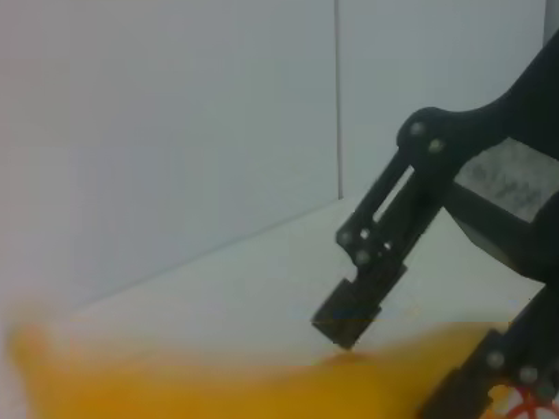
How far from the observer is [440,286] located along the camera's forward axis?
0.523 meters

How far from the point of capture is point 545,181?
0.757 ft

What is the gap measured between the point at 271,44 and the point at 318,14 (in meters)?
0.053

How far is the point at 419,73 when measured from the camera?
73.4cm

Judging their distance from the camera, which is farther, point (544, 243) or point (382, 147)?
point (382, 147)

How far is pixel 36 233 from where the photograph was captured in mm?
479

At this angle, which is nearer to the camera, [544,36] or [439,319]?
[439,319]

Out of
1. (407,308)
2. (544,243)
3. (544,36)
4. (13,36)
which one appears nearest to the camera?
(544,243)

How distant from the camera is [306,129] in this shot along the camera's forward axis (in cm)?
63.4

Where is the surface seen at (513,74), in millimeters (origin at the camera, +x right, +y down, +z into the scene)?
(245, -142, 867)

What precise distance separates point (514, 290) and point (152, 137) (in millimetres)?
243

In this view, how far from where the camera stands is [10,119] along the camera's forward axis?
45.1 cm

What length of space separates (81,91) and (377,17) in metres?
0.284

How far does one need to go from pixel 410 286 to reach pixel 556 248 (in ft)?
0.995

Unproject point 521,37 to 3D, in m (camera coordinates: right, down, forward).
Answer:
(0.251, -0.179, 0.861)

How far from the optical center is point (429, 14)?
72.4cm

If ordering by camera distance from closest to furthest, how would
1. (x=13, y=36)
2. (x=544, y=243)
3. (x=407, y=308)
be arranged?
(x=544, y=243)
(x=13, y=36)
(x=407, y=308)

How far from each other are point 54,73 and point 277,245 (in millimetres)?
210

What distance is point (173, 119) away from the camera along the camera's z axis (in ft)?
1.748

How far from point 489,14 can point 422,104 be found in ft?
0.428

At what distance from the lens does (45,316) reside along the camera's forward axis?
49.8 cm

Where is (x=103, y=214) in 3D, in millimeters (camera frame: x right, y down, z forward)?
(-106, 3, 510)

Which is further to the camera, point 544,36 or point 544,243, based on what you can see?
point 544,36
